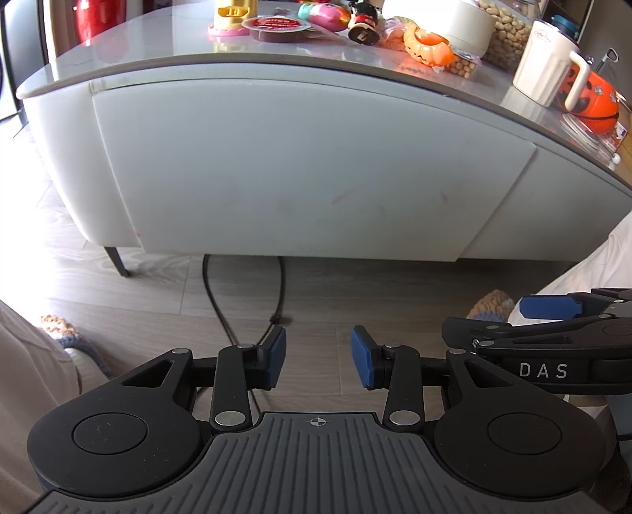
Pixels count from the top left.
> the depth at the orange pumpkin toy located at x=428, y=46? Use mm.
208
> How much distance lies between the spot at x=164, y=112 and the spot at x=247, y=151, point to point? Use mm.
80
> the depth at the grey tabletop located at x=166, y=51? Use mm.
165
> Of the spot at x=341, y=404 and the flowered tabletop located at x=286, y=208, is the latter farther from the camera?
Flowered tabletop not found
